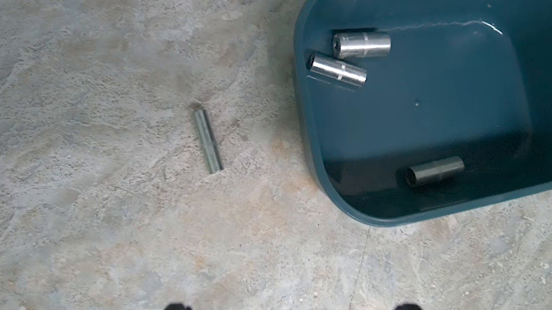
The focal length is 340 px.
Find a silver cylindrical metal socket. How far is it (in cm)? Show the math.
Position in the image: (354, 44)
Edge pixels: (333, 45), (390, 45)
Size in the image = 390 - 333 = 57 px
Actual size ≈ 5.1 cm
Depth = focal length · actual size / size in the image = 340 · 5.1 / 57 = 30.4 cm
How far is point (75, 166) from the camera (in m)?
0.248
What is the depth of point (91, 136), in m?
0.253
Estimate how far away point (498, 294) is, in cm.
29.6
